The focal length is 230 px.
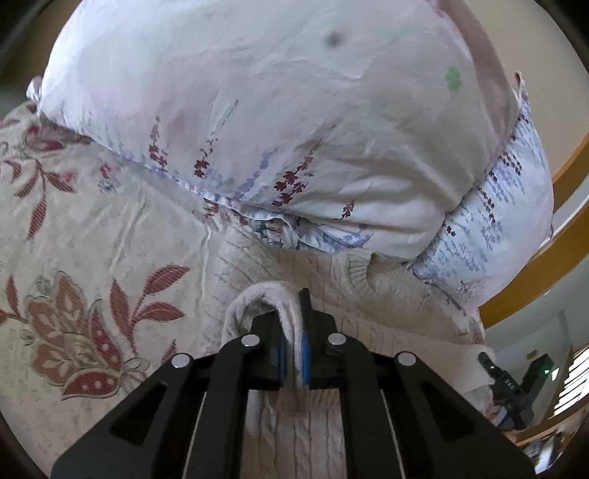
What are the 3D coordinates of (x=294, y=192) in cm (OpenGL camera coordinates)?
(0.1, 3.6, -16.4)

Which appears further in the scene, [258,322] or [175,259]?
[175,259]

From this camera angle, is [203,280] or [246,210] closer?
[203,280]

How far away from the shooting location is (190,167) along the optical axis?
5.72 inches

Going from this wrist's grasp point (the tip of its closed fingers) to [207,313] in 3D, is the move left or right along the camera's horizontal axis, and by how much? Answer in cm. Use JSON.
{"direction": "left", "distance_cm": 5.6}

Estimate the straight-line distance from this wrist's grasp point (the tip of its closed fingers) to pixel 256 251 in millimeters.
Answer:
43

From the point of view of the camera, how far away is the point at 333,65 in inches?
3.82

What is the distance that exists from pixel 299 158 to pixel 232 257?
78 millimetres

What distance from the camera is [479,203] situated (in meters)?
0.255

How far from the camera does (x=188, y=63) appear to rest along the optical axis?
0.288 ft

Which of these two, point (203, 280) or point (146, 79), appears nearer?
point (146, 79)

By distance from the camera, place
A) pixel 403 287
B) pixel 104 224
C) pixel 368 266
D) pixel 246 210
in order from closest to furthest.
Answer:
pixel 104 224, pixel 246 210, pixel 368 266, pixel 403 287

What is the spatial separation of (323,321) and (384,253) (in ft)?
0.521

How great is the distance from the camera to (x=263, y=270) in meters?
0.154

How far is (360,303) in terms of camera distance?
0.218 m

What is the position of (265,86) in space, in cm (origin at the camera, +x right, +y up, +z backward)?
(-1.5, 8.6, -10.4)

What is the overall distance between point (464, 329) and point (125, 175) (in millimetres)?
664

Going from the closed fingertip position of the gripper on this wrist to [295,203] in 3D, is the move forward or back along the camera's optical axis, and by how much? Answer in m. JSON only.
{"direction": "forward", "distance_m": 0.044}

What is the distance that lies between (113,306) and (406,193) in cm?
24.1

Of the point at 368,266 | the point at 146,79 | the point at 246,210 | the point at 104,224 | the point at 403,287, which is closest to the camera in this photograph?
the point at 146,79

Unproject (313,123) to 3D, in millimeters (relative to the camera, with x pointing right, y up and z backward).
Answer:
(13, 70, -123)

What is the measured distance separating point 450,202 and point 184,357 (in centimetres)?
29.5

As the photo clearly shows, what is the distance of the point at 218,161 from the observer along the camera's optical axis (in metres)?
0.141

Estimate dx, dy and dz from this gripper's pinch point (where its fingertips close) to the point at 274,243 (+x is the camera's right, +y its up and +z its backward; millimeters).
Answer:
(-16, 33, -72)

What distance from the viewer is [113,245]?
118mm

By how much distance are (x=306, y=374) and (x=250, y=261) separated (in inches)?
3.66

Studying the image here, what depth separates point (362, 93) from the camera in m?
0.109
